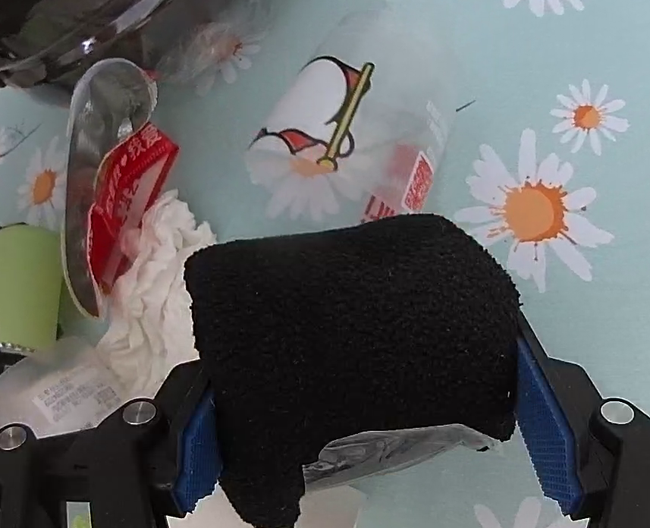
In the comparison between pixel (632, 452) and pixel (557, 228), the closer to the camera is pixel (632, 452).
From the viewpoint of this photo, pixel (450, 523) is 17 centimeters away.
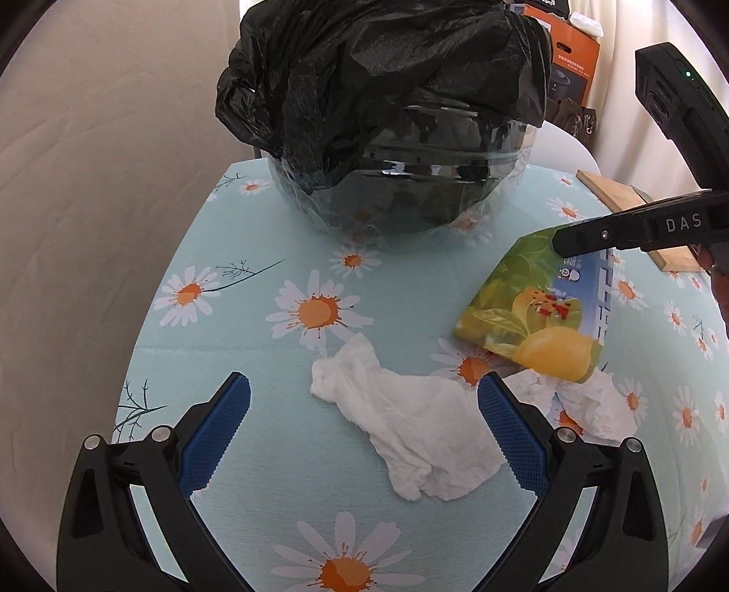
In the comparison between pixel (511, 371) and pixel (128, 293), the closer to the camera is pixel (511, 371).
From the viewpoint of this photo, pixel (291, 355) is 16 centimeters away.
